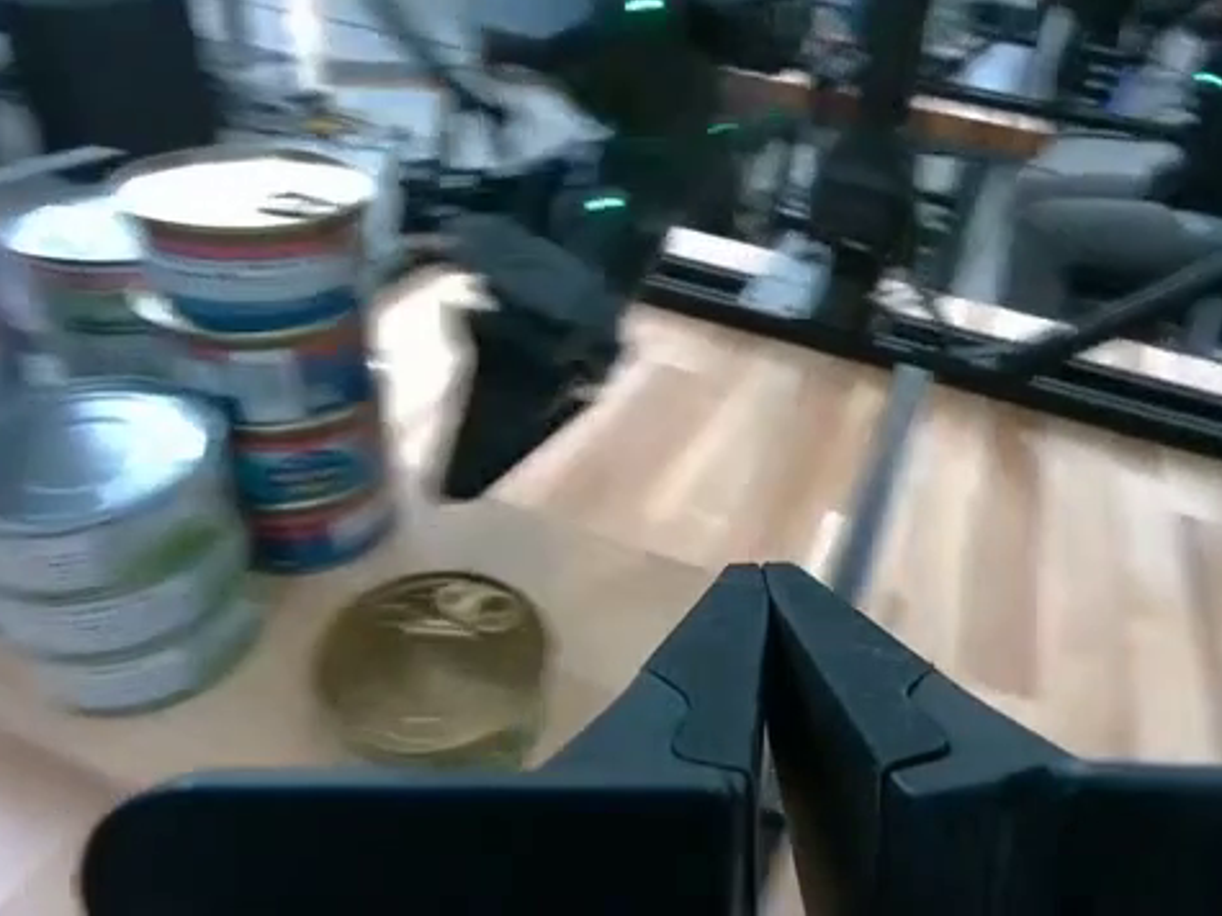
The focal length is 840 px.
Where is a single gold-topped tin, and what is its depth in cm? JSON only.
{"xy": [430, 667], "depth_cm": 33.5}
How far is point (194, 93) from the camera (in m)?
3.054
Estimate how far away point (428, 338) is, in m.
0.641
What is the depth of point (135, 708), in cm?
30.8
